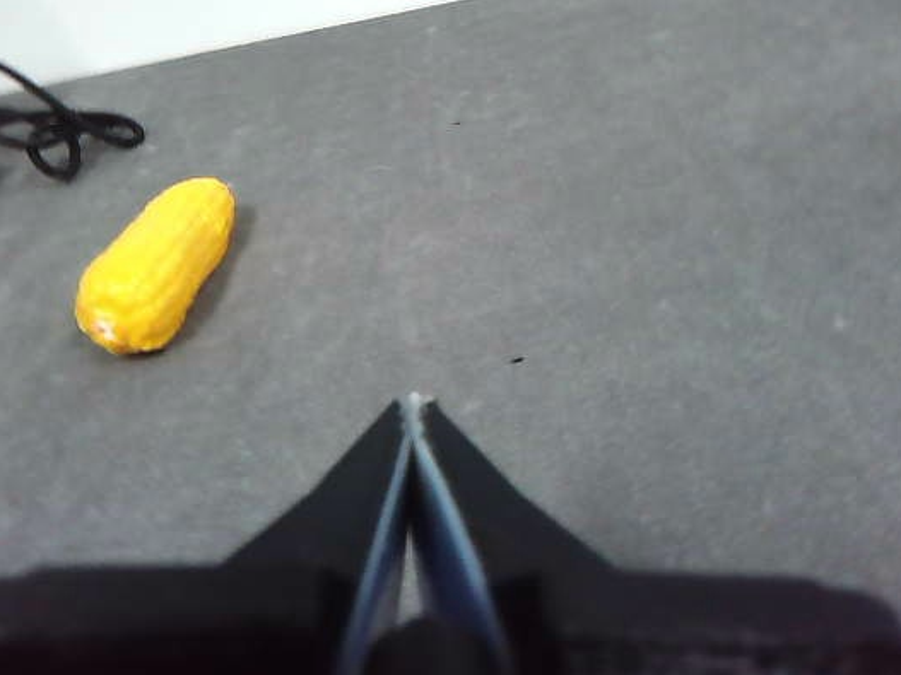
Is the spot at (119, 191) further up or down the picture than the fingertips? Up.
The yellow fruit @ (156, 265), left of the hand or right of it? left
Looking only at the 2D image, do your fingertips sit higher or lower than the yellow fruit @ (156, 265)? Lower.
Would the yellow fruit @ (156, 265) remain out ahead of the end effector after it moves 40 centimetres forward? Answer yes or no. No.
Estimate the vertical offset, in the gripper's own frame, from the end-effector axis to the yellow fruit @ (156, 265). 5.5 centimetres down.
